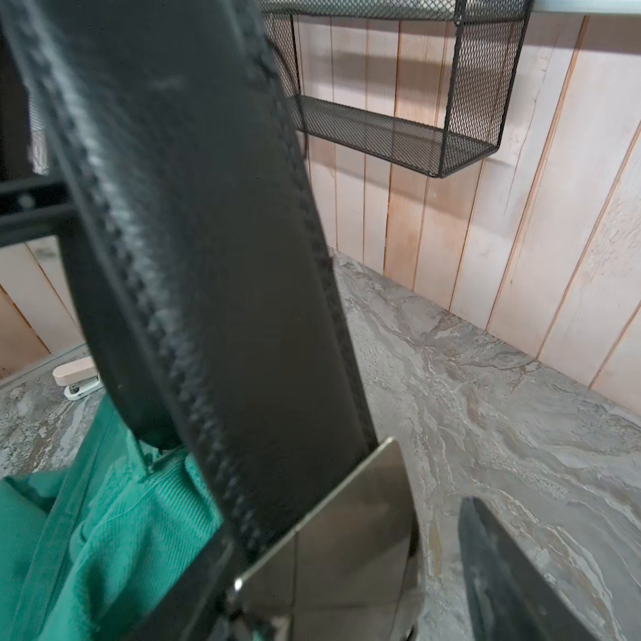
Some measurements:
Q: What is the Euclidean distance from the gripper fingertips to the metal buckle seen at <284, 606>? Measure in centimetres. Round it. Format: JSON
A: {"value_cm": 3}
